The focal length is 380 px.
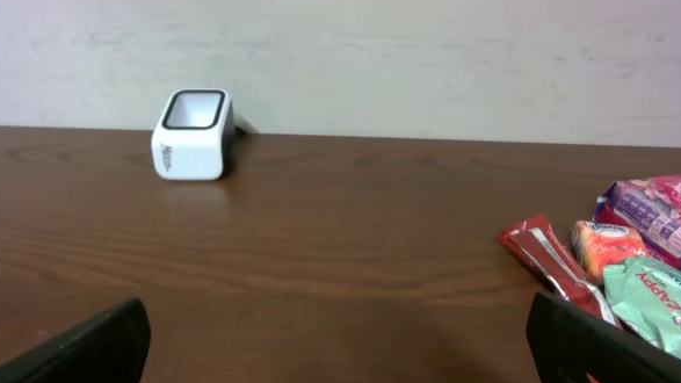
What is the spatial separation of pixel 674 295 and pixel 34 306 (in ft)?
1.64

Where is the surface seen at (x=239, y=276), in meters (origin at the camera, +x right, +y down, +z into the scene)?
(-0.093, 0.078, 0.343)

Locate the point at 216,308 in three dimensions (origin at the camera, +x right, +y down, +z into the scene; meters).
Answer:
(-0.104, 0.097, 0.311)

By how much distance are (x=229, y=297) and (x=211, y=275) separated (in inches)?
1.36

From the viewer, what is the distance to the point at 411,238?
0.39m

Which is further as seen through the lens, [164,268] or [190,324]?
[164,268]

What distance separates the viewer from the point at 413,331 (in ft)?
0.96

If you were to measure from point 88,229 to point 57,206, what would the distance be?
0.256 feet

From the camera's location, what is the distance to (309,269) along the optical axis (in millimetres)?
351

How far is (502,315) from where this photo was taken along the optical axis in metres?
0.30

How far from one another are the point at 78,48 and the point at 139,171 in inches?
9.18

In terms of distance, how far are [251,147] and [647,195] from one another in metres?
0.48

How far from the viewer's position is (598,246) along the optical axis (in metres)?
0.32

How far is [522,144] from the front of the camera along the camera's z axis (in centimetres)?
59.1

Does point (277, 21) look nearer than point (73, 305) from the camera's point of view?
No

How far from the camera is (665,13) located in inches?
19.76

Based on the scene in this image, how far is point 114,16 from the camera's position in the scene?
1.763ft

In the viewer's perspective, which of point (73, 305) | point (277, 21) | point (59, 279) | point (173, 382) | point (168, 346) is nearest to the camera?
point (173, 382)

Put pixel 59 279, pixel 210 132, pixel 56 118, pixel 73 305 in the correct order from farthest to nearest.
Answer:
pixel 56 118 → pixel 210 132 → pixel 59 279 → pixel 73 305

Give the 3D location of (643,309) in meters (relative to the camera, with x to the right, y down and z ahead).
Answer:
(0.214, 0.083, 0.268)

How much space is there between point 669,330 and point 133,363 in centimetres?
32.3

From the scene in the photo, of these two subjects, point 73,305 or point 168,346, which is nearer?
point 168,346

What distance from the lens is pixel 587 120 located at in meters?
0.58
